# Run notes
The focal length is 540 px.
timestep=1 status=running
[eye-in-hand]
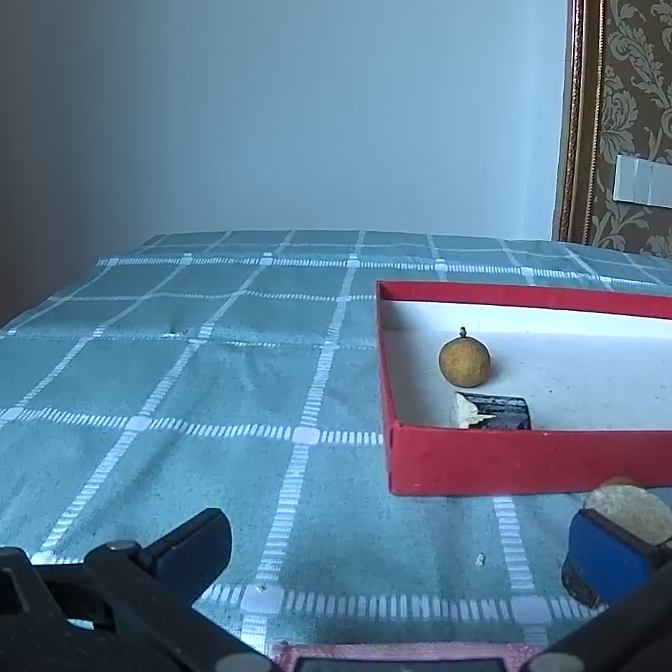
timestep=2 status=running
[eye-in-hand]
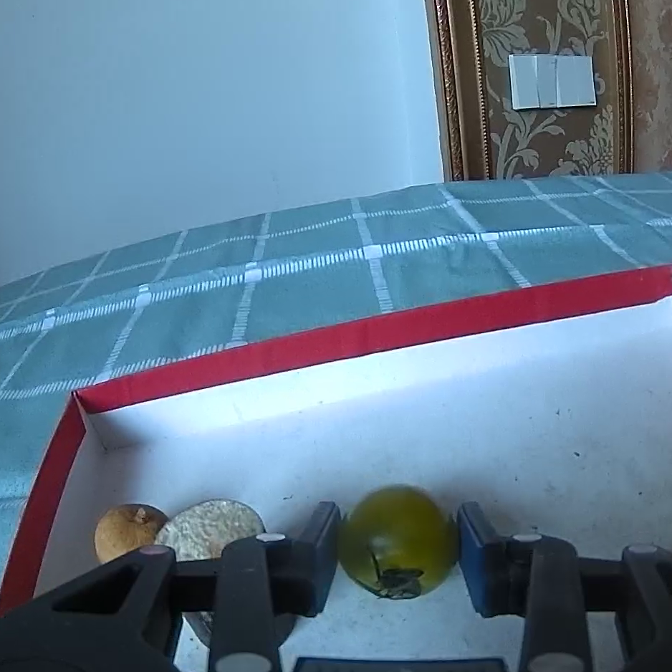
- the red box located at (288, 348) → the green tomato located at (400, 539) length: 0.117m.
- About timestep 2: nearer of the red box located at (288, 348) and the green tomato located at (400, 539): The green tomato.
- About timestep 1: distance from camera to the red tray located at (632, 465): 0.215m.
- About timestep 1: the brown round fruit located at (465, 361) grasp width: 0.031m.
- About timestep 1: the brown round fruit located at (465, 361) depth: 0.290m.
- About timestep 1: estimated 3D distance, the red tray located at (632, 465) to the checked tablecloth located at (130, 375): 0.282m.
